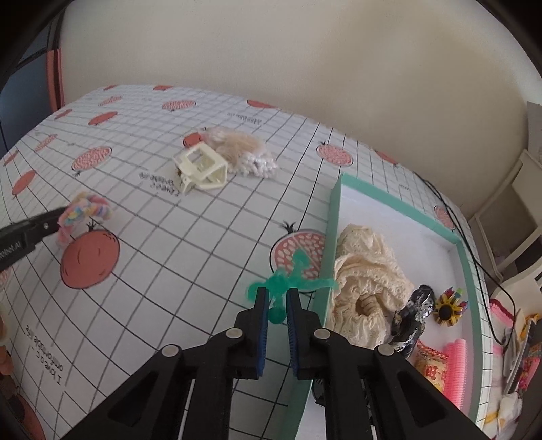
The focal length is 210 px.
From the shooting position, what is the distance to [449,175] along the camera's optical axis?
378 mm

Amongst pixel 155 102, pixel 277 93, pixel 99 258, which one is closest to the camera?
pixel 99 258

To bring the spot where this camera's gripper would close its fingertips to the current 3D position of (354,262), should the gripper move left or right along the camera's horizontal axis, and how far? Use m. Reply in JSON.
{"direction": "right", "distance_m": 0.054}

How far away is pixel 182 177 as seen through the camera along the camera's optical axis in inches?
7.14

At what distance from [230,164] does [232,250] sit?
0.341 feet

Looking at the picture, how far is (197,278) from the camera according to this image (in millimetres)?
148

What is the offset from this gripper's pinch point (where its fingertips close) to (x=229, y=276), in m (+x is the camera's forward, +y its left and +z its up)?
(0.027, 0.036, 0.008)

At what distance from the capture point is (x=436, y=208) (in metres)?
0.319

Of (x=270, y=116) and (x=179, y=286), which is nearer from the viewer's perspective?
(x=179, y=286)

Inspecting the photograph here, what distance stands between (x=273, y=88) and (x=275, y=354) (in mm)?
518

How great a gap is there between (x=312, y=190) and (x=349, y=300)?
0.143 metres

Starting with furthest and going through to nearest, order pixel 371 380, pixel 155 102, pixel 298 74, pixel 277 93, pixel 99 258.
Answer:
pixel 277 93, pixel 298 74, pixel 155 102, pixel 99 258, pixel 371 380

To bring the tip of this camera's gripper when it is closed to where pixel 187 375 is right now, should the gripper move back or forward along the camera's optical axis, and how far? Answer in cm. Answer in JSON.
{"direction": "back", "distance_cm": 7.0}

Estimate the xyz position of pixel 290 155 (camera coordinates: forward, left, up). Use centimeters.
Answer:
(27.8, -2.2, 11.8)

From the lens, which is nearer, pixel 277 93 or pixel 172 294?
pixel 172 294

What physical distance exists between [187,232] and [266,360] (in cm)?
12.1

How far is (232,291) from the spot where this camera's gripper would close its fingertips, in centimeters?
3.8

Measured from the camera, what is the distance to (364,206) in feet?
0.789

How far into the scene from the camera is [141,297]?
5.01 inches

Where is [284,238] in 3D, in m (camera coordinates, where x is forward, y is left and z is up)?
(0.189, -0.009, 0.001)

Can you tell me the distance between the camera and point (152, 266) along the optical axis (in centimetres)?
14.3

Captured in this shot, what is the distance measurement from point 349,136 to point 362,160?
0.093m

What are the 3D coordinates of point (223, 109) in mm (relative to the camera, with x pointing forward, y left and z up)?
(335, 98, 248)

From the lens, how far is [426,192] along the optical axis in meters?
0.344

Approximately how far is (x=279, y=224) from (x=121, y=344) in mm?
171

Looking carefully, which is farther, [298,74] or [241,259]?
[298,74]

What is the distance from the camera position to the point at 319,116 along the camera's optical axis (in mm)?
423
